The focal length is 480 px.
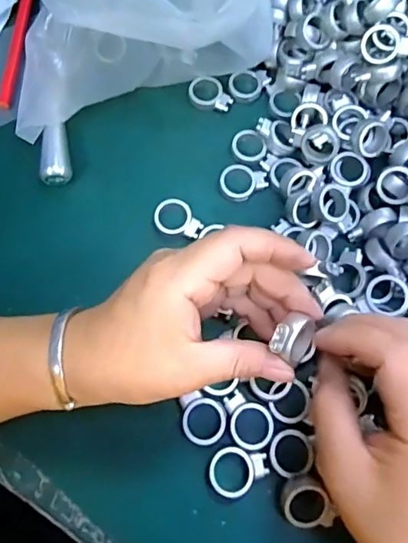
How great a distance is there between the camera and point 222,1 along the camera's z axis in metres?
0.248

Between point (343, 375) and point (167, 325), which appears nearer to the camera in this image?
point (167, 325)

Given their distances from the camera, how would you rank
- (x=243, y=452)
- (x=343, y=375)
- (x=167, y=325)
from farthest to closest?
1. (x=243, y=452)
2. (x=343, y=375)
3. (x=167, y=325)

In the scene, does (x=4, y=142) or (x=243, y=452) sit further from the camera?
(x=4, y=142)

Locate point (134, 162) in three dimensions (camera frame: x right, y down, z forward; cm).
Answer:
(-5.3, -8.4, 35.9)

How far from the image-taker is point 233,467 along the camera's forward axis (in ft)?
0.967

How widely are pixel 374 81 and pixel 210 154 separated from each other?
0.127 m

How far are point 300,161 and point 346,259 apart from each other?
0.080 m

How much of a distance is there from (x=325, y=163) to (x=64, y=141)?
187 mm

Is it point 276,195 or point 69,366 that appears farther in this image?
point 276,195

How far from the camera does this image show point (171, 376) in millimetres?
240

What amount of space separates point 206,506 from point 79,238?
189 millimetres

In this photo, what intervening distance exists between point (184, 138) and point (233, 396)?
0.188 meters

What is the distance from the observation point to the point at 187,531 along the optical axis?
294mm

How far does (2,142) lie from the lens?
337mm

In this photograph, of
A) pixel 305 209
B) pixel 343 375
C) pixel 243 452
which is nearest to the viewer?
pixel 343 375

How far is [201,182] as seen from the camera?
0.353 m

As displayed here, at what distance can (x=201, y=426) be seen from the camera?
29.9cm

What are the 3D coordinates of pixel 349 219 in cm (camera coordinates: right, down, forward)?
(9.8, -3.6, 32.2)

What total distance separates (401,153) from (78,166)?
0.751 feet

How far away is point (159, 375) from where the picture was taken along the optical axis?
9.39 inches

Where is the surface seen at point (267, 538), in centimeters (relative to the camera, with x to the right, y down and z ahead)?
(3.6, 15.0, 29.7)

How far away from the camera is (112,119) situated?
13.95 inches
